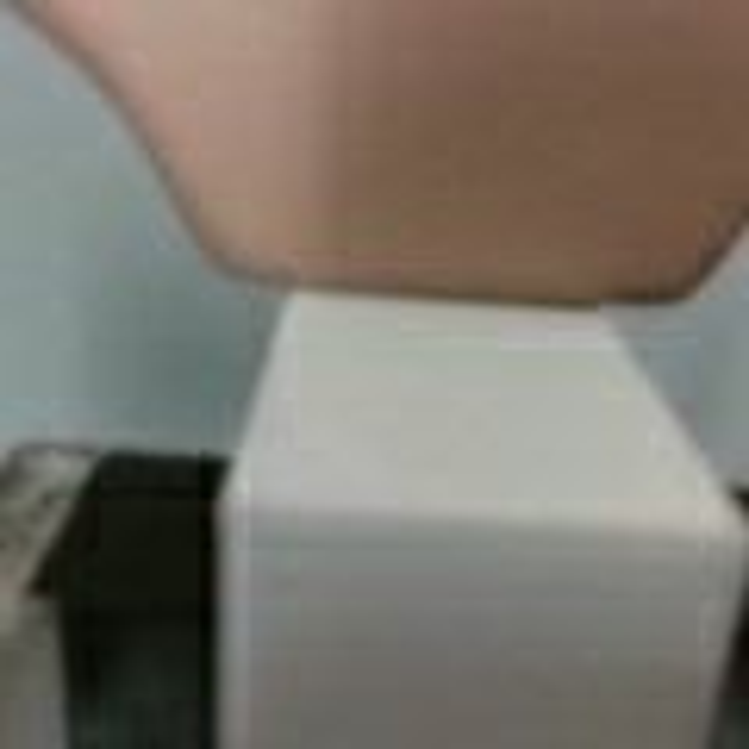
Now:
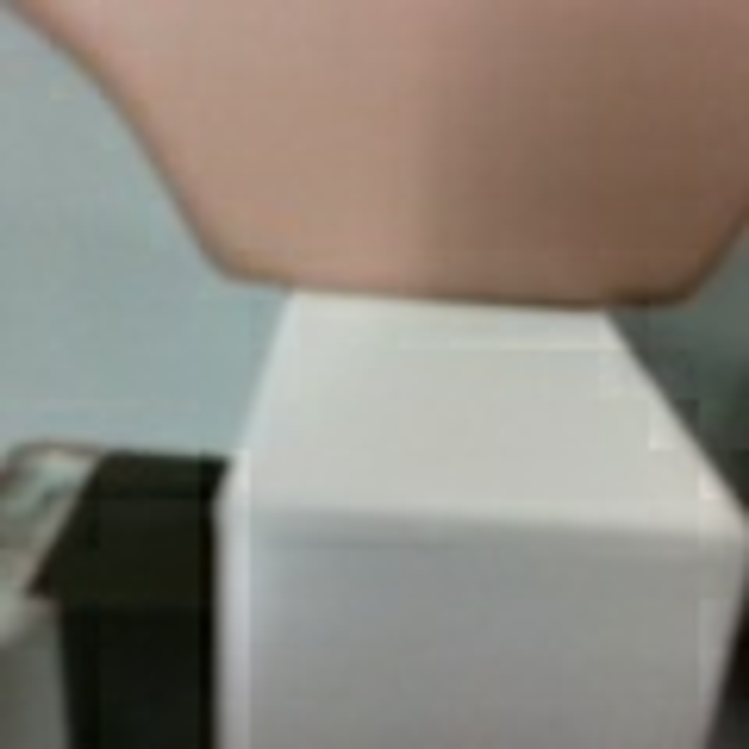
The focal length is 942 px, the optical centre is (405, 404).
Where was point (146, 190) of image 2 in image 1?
out of view
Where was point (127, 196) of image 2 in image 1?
out of view
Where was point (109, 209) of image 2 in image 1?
out of view
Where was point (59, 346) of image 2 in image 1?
out of view
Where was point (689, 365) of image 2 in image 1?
out of view
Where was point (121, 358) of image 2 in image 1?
out of view
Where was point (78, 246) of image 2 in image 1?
out of view
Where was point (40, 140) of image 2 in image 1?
out of view
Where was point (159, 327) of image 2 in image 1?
out of view
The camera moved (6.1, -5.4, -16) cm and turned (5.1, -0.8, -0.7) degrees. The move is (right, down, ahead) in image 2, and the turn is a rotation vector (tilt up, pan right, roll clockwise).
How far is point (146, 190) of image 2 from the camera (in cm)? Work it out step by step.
Same point in image 1: out of view, so can't triangulate
Estimated depth: about 32.8 cm
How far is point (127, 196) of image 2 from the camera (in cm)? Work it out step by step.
Same point in image 1: out of view, so can't triangulate
Estimated depth: about 32.8 cm
